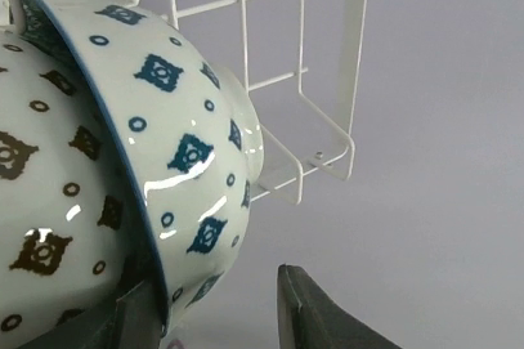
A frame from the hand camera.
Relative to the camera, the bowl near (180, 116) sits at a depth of 12 cm.
